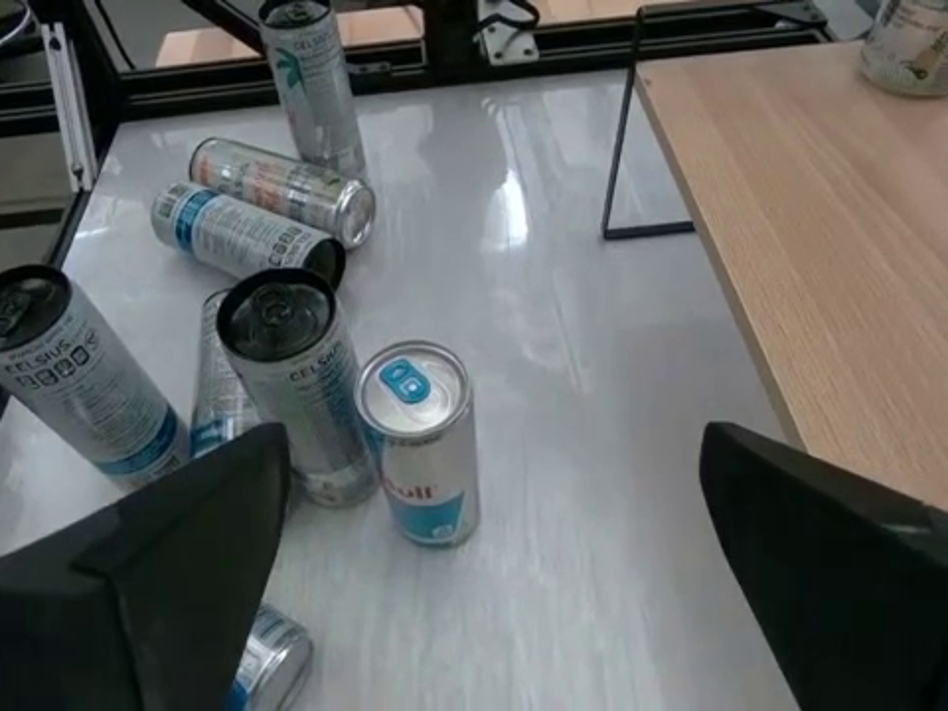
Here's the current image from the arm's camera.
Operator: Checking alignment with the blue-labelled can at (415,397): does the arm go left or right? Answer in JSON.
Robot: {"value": "left"}
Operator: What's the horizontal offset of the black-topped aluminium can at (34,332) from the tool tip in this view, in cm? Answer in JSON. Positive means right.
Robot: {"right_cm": -19.6}
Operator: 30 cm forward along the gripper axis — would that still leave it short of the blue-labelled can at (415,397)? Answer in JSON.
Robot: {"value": false}
